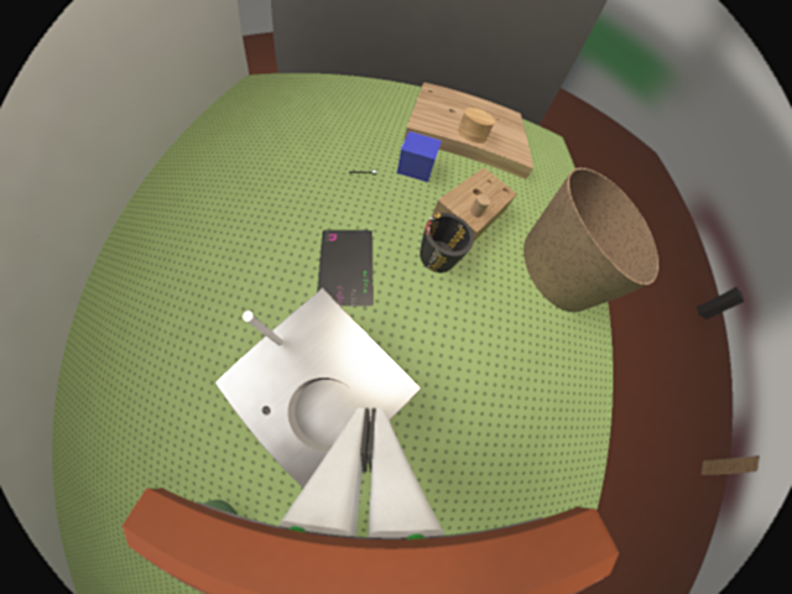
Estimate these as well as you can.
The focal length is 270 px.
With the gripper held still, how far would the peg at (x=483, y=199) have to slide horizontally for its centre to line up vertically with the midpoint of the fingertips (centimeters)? 21.8
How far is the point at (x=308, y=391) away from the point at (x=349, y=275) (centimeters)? 12.6
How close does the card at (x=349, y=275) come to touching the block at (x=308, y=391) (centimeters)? 1.3
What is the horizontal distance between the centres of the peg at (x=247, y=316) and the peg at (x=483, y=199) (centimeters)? 22.0
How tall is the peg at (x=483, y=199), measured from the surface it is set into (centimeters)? 2.1
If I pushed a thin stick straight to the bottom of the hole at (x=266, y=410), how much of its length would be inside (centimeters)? 1.2
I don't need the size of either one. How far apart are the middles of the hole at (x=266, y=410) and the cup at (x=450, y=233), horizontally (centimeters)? 20.5
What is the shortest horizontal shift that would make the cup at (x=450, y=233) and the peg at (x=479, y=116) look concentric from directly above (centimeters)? 21.6
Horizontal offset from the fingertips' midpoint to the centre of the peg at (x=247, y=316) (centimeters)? 7.1
